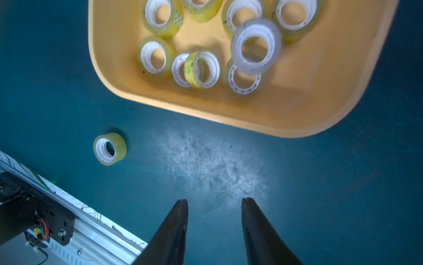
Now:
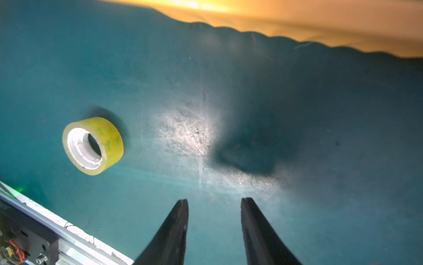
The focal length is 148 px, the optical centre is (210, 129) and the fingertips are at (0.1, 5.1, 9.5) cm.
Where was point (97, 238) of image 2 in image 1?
[103, 215]
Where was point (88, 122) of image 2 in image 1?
[109, 135]
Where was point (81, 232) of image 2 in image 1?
[92, 211]
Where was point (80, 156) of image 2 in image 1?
[102, 154]
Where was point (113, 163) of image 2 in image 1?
[120, 159]
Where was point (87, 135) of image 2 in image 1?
[106, 143]
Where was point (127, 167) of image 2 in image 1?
[128, 162]
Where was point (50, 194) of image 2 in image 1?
[75, 183]
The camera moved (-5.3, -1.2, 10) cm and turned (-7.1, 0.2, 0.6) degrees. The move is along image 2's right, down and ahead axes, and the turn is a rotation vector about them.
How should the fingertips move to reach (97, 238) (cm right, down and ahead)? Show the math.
Match in image 1: (103, 215)
Lens distortion: small
With the camera's turn undone = (103, 215) rotated by (7.1, -0.2, -0.6) degrees = (110, 193)
Shift in y = 193 - 238 = -45 px
Pixels from centre = 193 - 129 = 64 px
Depth = (focal length * move down - pixels from centre * move ahead) / shift = (148 * (-1.2) - 64 * 10) / (-45) = (-177.6 - 640) / (-45) = -817.6 / (-45) = 18.2 cm
Right of the camera ~ -13.9 cm
Down from the camera ~ 12.6 cm
Offset = (right, down, depth) - fingertips = (-13.9, 12.6, 18.2) - (0.1, 5.1, 9.5) = (-14.0, 7.5, 8.7) cm
Would the fingertips close on that exact spot? no
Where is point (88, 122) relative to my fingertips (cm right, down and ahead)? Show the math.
Match in image 1: (109, 135)
Lens distortion: small
With the camera's turn undone = (109, 135) rotated by (7.1, -0.2, -0.6) degrees = (108, 118)
Shift in x = 108 - 88 = 20 px
Pixels from centre = 108 - 210 = -102 px
Depth = (focal length * move right - pixels from centre * move ahead) / shift = (148 * (-5.3) - (-102) * 10) / 20 = (-784.4 - (-1020)) / 20 = 235.6 / 20 = 11.8 cm
Right of the camera = (x - centre x) * depth / focal length = (88 - 210) * 11.8 / 148 = -9.7 cm
Down from the camera = (y - centre y) * depth / focal length = (122 - 129) * 11.8 / 148 = -0.6 cm
Offset = (right, down, depth) - fingertips = (-9.7, -0.6, 11.8) - (0.1, 5.1, 9.5) = (-9.8, -5.7, 2.3) cm
Would the fingertips close on that exact spot? no
